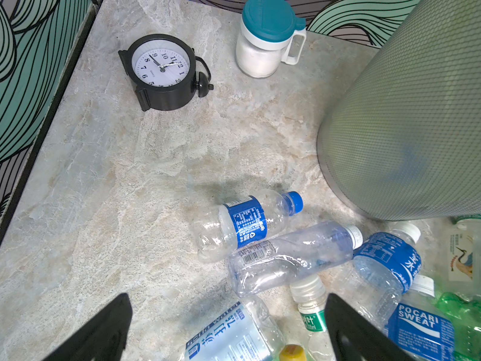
Operator: Where the green label at (315, 324) currently is, that's where the white jar at (263, 45) should go; what's the move in the camera's left/right, up/down and forward/back directions?
[a] right by 4.9cm, up by 35.2cm and back by 7.2cm [b] left by 4.9cm, up by 35.2cm and back by 7.2cm [c] right by 4.9cm, down by 35.2cm and back by 7.2cm [d] left by 4.9cm, down by 35.2cm and back by 7.2cm
Robot: c
Operator: Moving the black alarm clock toward the green label: up or down, as seen in the picture?
[a] down [b] up
Robot: a
Operator: In image coordinates, must the teal lid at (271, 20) move up or down to reach the green label?
[a] down [b] up
Robot: a
Operator: Move the black alarm clock, not the camera: which way, horizontally, gets it centred in the image?
[a] left [b] right
Robot: b
Operator: The black alarm clock stays where it is. Does the teal lid need to be moved left or right to reach it?
[a] left [b] right
Robot: a
